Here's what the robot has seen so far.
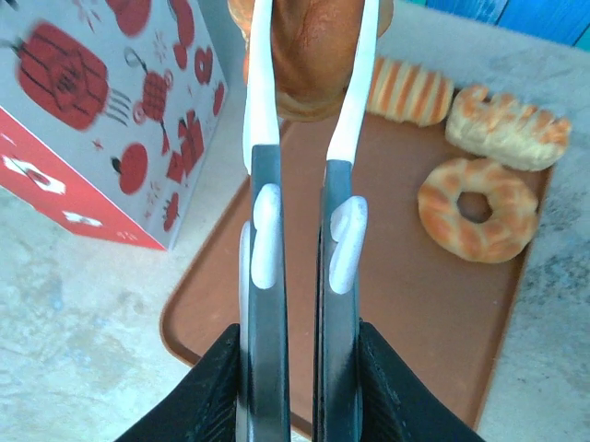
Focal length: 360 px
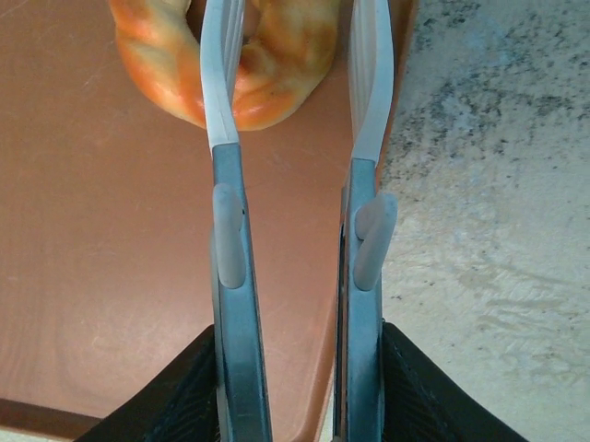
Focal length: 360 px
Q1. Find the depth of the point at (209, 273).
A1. around 7.9in

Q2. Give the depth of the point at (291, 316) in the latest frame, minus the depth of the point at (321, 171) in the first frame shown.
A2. -7.0in

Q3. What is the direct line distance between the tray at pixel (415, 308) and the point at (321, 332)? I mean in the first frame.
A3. around 10.3in

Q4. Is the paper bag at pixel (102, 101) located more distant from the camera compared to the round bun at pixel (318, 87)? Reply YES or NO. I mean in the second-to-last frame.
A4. YES

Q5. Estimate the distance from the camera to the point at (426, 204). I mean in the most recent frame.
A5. around 7.7in

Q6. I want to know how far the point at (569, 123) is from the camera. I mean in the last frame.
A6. around 7.3in

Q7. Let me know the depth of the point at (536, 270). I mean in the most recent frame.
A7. around 7.8in

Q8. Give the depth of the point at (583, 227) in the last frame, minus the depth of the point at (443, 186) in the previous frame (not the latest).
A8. -5.5in

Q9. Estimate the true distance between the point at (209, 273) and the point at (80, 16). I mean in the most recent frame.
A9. around 5.9in

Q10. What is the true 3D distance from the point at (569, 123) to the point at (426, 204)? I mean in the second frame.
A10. around 3.3in

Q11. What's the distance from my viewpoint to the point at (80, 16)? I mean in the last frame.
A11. around 7.2in

